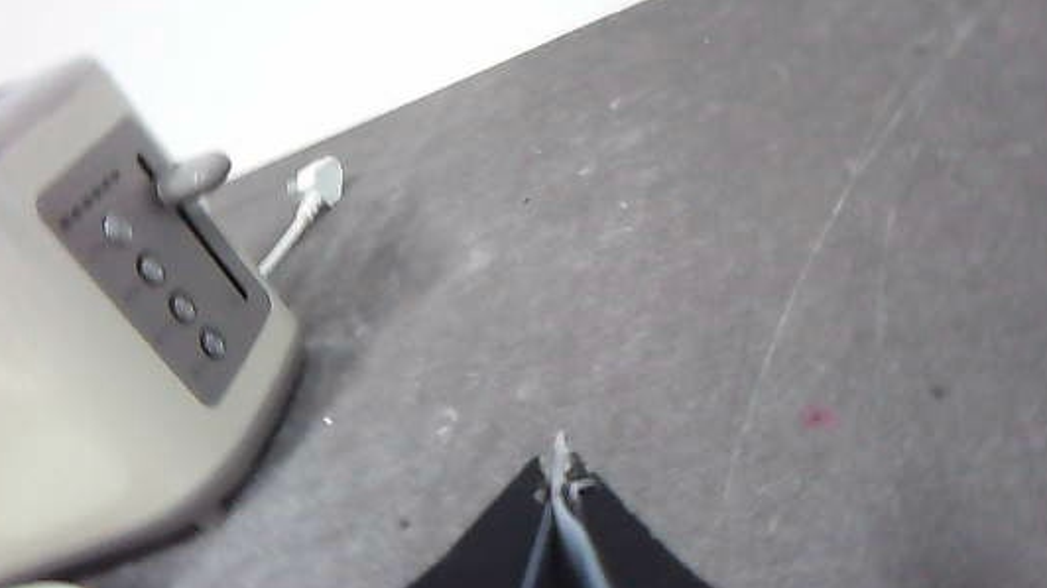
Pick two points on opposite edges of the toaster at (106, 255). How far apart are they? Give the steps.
Physical size ≈ 21.3 cm
Opposite edges: (105, 556), (108, 77)
Size in pixels = √((108 - 105)² + (556 - 77)²) = 479 px
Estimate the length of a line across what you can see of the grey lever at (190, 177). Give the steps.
Physical size ≈ 3.4 cm
Opposite edges: (156, 192), (229, 162)
Size in pixels = √((229 - 156)² + (192 - 162)²) = 79 px
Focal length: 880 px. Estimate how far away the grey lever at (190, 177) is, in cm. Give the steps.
Distance from the camera = focal length · physical size / size in pixels = 880 · 3.4 / 79 = 37.9 cm
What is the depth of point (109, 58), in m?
0.835
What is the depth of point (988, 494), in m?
0.245
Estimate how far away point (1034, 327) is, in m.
0.286
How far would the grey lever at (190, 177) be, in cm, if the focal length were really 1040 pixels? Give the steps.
Distance from the camera = focal length · physical size / size in pixels = 1040 · 3.4 / 79 = 44.8 cm
